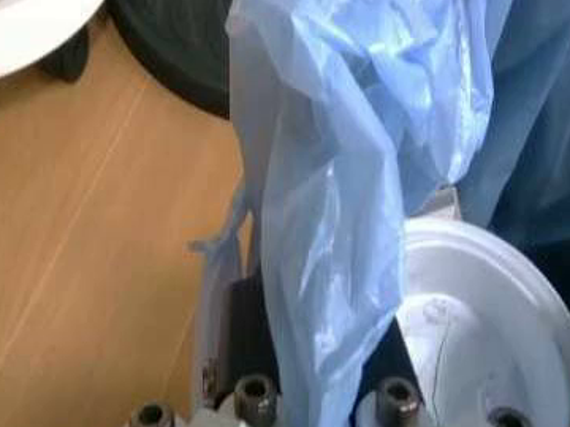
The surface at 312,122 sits 8.1 centimetres from the camera.
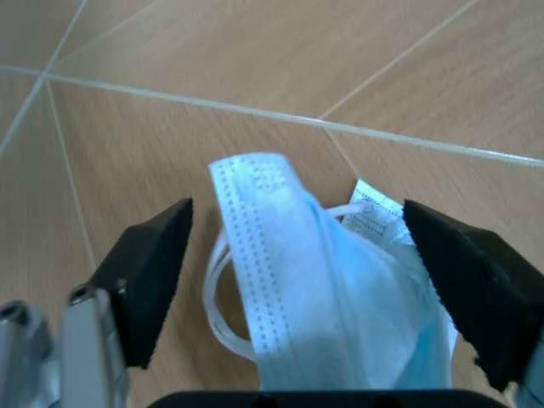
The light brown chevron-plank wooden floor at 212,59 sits 20.3 centimetres from the camera.
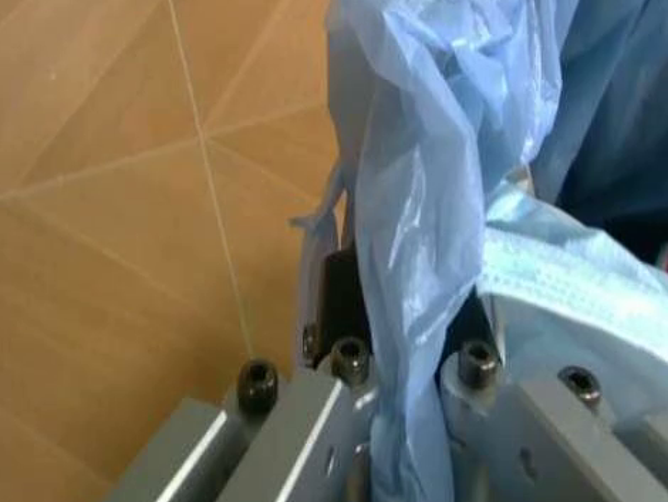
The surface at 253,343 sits 48.4 centimetres from the camera.
